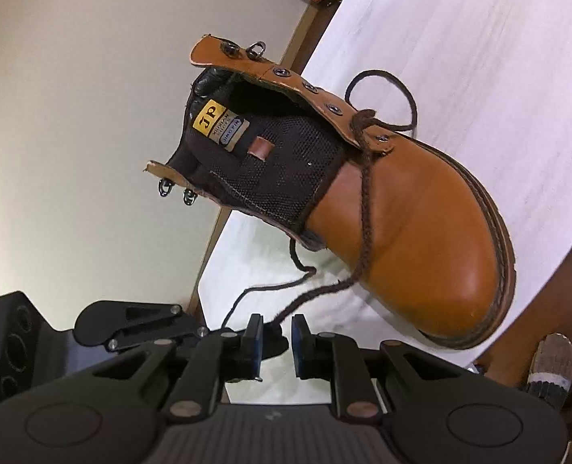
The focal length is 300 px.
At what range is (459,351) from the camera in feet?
0.551

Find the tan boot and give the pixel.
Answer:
[414, 237]

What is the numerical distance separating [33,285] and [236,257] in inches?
73.21

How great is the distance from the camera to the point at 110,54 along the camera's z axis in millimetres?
1108

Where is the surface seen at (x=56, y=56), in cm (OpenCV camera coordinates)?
(-109.0, -88.9, 95.3)

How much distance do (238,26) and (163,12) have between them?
0.413 metres

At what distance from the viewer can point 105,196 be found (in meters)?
1.460

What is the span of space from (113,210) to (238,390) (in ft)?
4.974

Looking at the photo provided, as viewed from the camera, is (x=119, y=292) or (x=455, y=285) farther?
(x=119, y=292)

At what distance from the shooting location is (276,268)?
0.356m

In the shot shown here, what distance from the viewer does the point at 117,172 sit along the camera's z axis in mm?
1437

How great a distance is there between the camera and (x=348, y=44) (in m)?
0.302

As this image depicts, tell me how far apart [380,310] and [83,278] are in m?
1.954

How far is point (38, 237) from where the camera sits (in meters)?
1.324

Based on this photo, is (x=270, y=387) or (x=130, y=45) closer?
(x=270, y=387)

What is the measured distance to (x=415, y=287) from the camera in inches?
6.27

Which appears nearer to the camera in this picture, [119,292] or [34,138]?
[34,138]

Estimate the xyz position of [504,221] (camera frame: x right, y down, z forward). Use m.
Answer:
(0.145, -0.010, 0.161)
